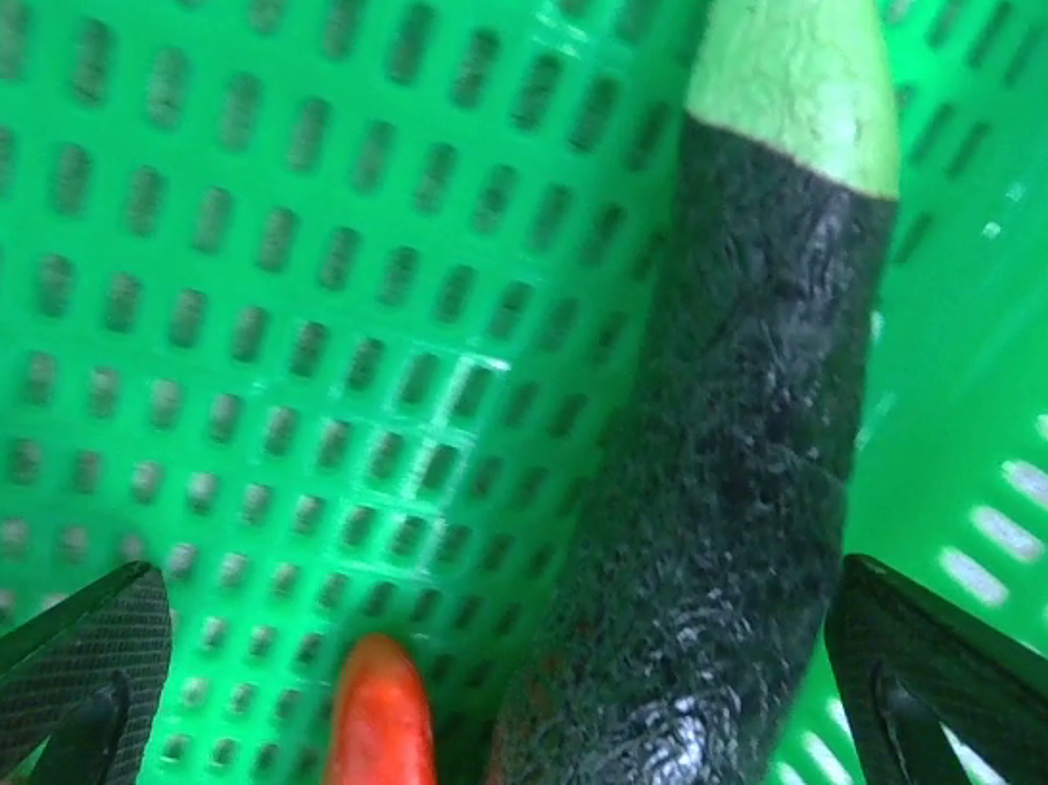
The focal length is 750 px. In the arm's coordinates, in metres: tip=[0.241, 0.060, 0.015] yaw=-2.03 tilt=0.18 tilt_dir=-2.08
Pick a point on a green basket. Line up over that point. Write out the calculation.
Green basket: pixel (269, 171)
Spot straight below the gripper: (499, 599)
Error right in the picture ≈ -0.022 m
Error up in the picture ≈ 0.052 m
Picture right, in the arm's axes = (cos(yaw), sin(yaw)) = (cos(-2.03), sin(-2.03)) = (-0.443, -0.896)
Picture up, in the arm's axes = (-sin(yaw), cos(yaw)) = (0.896, -0.443)
Move = error right · picture right + error up · picture up = -0.022 · (-0.443, -0.896) + 0.052 · (0.896, -0.443) = (0.056, -0.003) m
Target = tip + move = (0.241, 0.060) + (0.056, -0.003) = (0.297, 0.057) m
Distance to move = √(0.056² + (-0.003)²) = 0.056 m
Lined up to begin with (within 0.02 m)? 0.056 ≥ 0.02, so no
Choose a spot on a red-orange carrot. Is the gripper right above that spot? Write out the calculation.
Red-orange carrot: pixel (381, 728)
Spot straight below the gripper: (499, 599)
Error right in the picture ≈ -0.016 m
Error up in the picture ≈ -0.026 m
Picture right, in the arm's axes = (cos(yaw), sin(yaw)) = (cos(-2.03), sin(-2.03)) = (-0.443, -0.896)
Picture up, in the arm's axes = (-sin(yaw), cos(yaw)) = (0.896, -0.443)
Move = error right · picture right + error up · picture up = -0.016 · (-0.443, -0.896) + (-0.026) · (0.896, -0.443) = (-0.016, 0.026) m
Target = tip + move = (0.241, 0.060) + (-0.016, 0.026) = (0.225, 0.086) m
Distance to move = √((-0.016)² + 0.026²) = 0.031 m
Lined up (within 0.02 m)? 0.031 ≥ 0.02, so no
